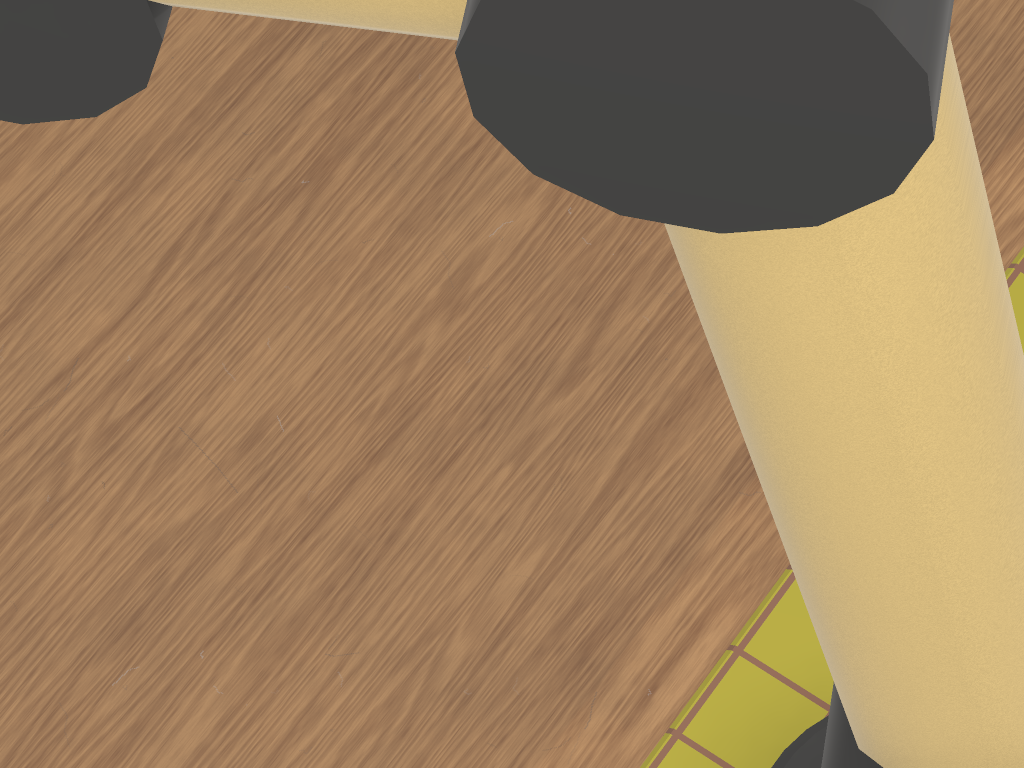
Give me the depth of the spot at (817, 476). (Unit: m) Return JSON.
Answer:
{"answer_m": 0.829}
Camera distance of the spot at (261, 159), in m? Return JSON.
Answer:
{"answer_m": 2.110}
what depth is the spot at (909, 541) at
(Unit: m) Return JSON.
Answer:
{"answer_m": 0.849}
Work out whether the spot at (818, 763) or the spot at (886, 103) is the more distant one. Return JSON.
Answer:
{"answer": "spot at (818, 763)"}
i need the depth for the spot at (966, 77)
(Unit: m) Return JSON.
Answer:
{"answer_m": 2.168}
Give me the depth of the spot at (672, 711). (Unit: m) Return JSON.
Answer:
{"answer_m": 1.932}
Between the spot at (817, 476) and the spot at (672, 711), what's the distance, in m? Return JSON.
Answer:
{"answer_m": 1.115}
